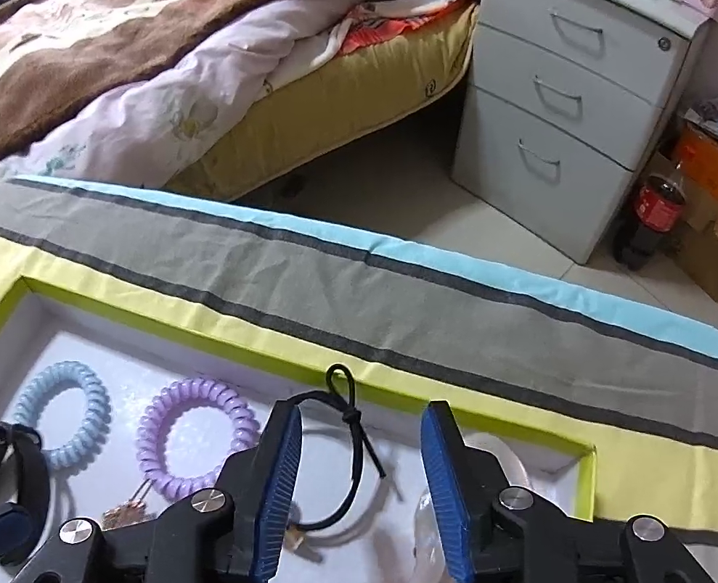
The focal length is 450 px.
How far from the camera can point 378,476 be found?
6.48 inches

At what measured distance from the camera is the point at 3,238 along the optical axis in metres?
0.246

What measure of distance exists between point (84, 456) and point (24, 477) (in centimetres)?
3.4

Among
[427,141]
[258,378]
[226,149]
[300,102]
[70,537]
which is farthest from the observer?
[427,141]

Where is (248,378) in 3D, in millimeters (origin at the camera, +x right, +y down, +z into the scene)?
(-45, 35, 176)

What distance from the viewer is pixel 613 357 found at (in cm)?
20.0

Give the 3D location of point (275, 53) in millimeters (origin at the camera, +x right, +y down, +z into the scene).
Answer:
(-119, -344, 572)

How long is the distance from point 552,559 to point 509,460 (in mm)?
79

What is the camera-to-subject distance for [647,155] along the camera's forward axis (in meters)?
0.699

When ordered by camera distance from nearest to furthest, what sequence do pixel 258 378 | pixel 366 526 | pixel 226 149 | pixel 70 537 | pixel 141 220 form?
pixel 70 537 → pixel 366 526 → pixel 258 378 → pixel 141 220 → pixel 226 149

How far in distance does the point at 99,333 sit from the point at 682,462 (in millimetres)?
293

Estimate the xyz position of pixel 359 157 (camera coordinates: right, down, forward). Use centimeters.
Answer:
(0.2, -33.3, 107.8)

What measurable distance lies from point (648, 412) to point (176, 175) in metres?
0.548

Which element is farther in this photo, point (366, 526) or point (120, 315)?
point (120, 315)

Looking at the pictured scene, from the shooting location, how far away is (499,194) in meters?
0.960

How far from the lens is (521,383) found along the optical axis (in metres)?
0.192

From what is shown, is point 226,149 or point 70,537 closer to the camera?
point 70,537

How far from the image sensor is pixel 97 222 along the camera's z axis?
249mm

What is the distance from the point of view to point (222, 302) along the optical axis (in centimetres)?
21.5

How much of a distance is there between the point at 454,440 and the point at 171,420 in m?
0.129

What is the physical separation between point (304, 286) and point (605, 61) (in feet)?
2.269

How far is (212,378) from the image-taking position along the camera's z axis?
0.184m
